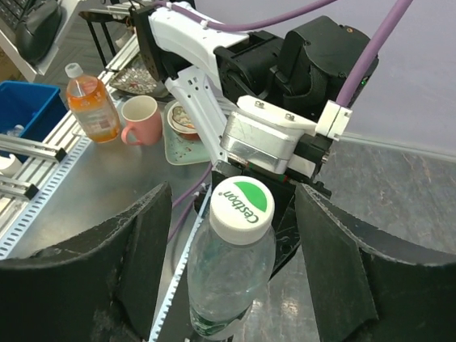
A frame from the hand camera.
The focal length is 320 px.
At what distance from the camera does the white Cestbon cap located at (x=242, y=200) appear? 15.4cm
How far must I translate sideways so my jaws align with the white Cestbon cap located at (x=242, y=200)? right 0.4cm
